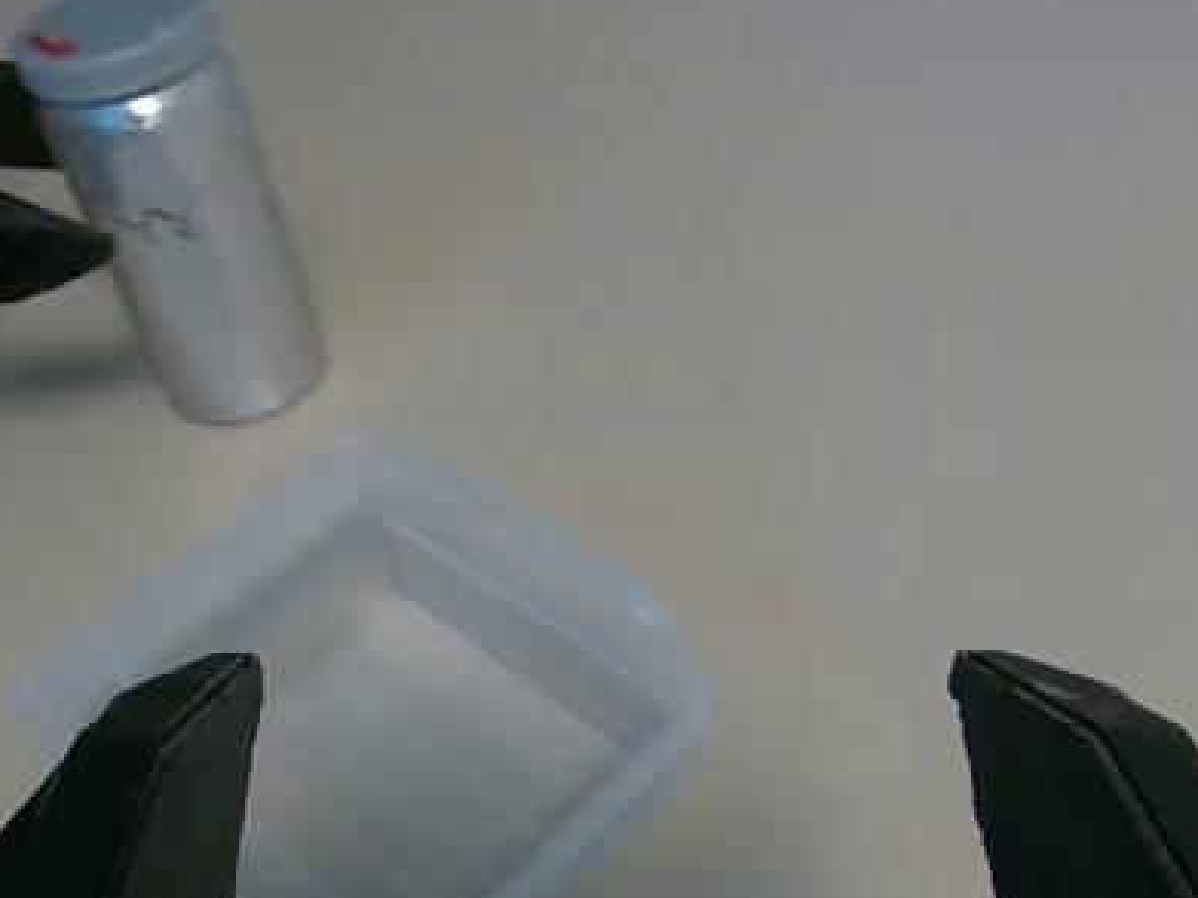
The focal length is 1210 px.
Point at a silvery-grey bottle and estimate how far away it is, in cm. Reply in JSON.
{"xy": [124, 65], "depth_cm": 28.5}
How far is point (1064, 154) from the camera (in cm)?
38.1
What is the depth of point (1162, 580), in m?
0.263
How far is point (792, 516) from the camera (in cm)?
29.7
